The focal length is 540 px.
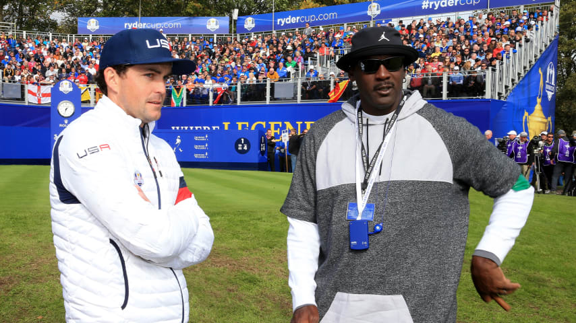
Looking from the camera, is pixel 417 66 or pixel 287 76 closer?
pixel 417 66

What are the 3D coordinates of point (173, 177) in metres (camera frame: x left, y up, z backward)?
(0.59, -0.08, -2.78)

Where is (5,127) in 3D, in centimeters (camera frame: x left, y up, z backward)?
(1462, 176, -2808)

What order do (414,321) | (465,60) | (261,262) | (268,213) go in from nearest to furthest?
(414,321)
(261,262)
(268,213)
(465,60)

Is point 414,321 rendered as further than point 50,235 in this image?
No

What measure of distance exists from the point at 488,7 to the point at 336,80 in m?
13.1

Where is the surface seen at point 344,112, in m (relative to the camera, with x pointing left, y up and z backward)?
(-0.30, 0.26, -2.93)

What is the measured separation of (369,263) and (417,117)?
781mm

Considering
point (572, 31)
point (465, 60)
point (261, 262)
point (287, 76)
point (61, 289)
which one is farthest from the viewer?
point (572, 31)

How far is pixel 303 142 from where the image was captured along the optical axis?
2.96m

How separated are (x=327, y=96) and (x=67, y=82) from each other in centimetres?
1159

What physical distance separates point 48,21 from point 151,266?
69079 mm

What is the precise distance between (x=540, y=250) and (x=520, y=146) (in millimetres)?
11703

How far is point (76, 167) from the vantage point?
7.66 feet

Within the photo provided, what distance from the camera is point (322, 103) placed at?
2581 cm

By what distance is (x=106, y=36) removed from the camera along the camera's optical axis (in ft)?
149

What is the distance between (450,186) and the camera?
2672mm

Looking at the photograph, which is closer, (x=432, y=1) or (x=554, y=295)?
(x=554, y=295)

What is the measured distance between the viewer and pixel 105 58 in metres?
2.62

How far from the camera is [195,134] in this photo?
1027 inches

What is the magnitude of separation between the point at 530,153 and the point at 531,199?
63.6 ft

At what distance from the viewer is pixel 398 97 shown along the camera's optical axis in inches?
112

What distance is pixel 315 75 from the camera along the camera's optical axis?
88.5 ft
